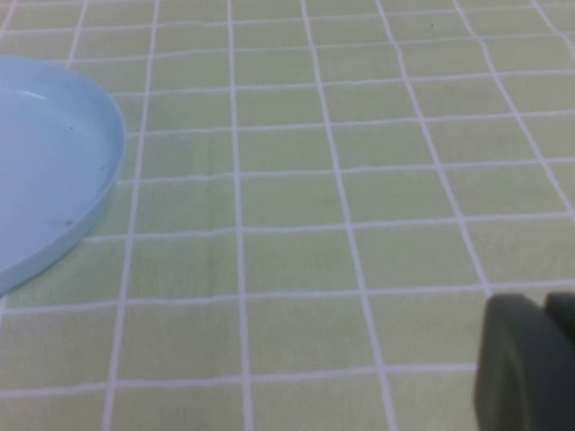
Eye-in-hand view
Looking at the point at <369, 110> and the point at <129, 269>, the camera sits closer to the point at <129, 269>.
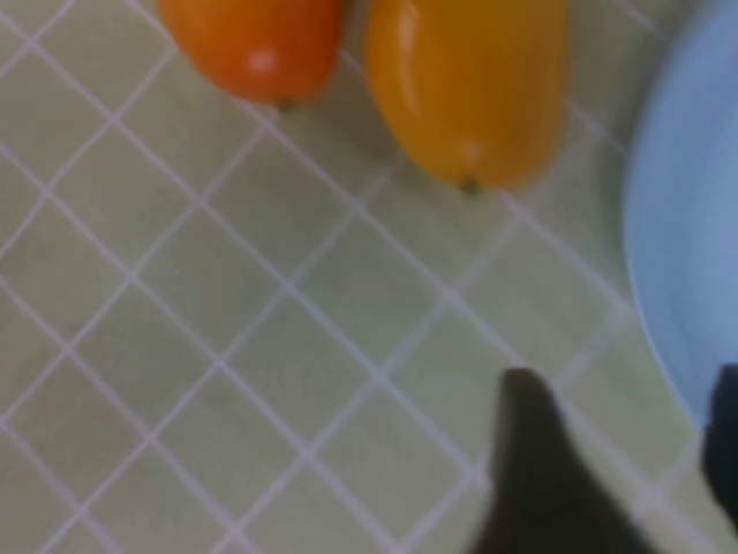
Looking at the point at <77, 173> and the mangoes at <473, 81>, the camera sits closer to the mangoes at <473, 81>.
